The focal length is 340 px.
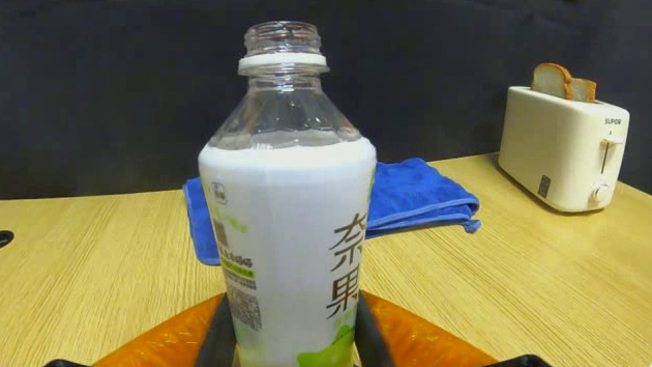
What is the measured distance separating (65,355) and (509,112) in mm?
636

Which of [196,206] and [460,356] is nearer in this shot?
[460,356]

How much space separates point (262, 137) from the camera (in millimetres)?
90

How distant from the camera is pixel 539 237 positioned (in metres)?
0.33

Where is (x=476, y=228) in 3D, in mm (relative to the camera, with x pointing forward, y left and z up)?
(346, -171, -60)

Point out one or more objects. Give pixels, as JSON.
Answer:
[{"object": "water bottle", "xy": [290, 233]}]

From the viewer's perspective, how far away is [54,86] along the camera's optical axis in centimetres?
32.2

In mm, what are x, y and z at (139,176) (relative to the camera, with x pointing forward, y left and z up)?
(422, 267, 7)

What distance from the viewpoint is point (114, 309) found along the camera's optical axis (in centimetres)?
22.0

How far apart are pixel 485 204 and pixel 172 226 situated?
15.63 inches

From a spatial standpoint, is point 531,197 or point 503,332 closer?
point 503,332

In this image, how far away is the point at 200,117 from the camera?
0.40 meters

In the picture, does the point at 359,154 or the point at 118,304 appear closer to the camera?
the point at 359,154

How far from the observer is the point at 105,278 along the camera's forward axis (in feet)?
0.83

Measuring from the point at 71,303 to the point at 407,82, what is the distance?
498mm

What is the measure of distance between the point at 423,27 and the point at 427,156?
227mm

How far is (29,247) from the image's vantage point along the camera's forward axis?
0.881 feet

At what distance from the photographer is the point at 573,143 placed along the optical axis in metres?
0.33
